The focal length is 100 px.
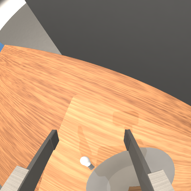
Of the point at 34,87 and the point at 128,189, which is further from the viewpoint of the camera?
the point at 34,87

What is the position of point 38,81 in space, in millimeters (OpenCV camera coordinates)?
(-163, -39, 255)

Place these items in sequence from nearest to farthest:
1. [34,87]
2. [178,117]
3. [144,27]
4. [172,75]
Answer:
[178,117] < [34,87] < [144,27] < [172,75]

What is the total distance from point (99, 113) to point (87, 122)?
0.109 feet

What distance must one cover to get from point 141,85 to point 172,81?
0.530m

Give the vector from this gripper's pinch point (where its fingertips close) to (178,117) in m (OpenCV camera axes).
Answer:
(0.216, 0.002, 0.064)

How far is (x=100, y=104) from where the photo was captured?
0.222 meters

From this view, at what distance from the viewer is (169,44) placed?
1.037 ft

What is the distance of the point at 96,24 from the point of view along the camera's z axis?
40.9 cm

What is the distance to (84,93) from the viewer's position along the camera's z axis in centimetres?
23.2

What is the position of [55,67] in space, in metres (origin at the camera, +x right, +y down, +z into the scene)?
(-0.108, -0.077, 0.257)

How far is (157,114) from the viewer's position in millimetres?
203

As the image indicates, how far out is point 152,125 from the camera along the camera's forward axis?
0.649 ft

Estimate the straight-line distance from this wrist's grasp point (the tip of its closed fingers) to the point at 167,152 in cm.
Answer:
20.8

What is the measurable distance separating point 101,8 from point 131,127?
0.436m

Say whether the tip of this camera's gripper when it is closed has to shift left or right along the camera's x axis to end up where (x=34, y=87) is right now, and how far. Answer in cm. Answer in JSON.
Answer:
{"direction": "left", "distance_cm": 16.5}

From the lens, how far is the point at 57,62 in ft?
0.853

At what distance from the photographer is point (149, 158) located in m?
0.172

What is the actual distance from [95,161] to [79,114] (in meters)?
0.114

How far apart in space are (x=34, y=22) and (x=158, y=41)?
2454 mm

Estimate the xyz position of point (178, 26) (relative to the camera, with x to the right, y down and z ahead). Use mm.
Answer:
(299, -247, 215)

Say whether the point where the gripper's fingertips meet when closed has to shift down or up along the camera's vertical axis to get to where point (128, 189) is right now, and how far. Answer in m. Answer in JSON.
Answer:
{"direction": "down", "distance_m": 0.171}

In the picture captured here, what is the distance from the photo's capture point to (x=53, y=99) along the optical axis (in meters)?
0.237

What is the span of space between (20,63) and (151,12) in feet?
1.639

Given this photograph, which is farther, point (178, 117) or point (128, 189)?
point (178, 117)

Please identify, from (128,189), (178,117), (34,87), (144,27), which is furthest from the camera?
(144,27)

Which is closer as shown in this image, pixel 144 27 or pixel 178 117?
pixel 178 117
